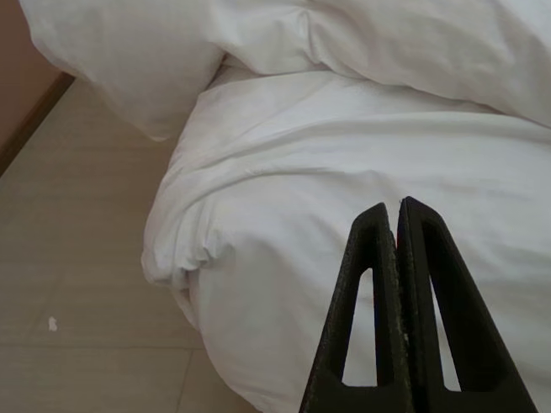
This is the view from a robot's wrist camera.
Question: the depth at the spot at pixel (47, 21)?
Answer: 24.1 inches

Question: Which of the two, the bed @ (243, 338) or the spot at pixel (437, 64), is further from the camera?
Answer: the bed @ (243, 338)

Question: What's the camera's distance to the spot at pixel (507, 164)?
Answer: 14.4 inches

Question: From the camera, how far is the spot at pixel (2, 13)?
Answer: 56.9 inches

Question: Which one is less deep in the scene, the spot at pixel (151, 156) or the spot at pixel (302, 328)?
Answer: the spot at pixel (302, 328)

